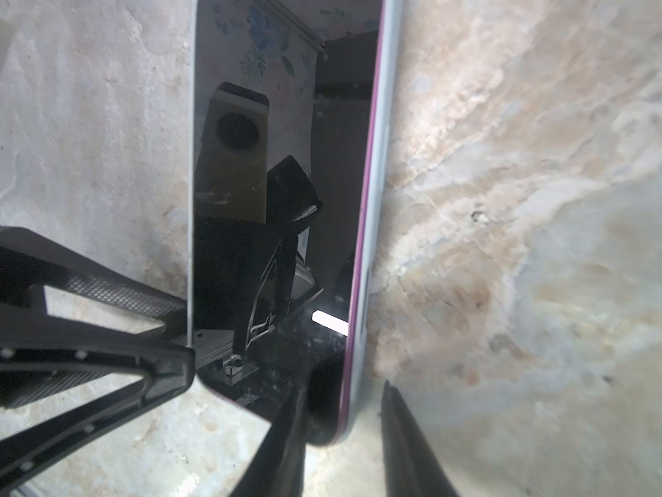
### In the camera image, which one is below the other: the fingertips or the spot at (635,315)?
the fingertips

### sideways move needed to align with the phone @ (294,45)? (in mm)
left: 15 millimetres

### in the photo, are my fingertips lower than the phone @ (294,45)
yes

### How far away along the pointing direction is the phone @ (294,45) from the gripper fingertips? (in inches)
roughly 2.0 inches

